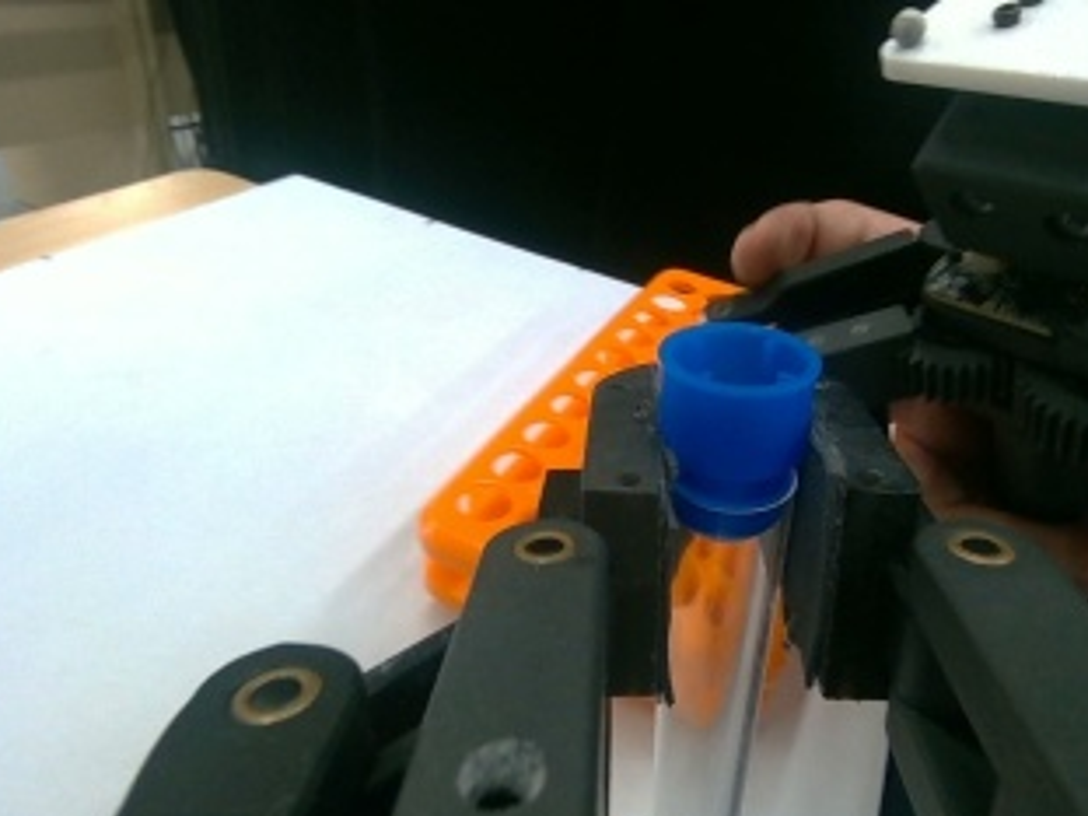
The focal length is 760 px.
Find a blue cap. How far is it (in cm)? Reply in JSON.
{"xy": [757, 358], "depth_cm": 9.6}
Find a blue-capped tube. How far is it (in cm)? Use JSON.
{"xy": [732, 551], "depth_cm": 9.1}
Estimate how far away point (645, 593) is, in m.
0.078
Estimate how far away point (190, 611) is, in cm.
26.0
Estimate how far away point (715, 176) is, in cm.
103.2
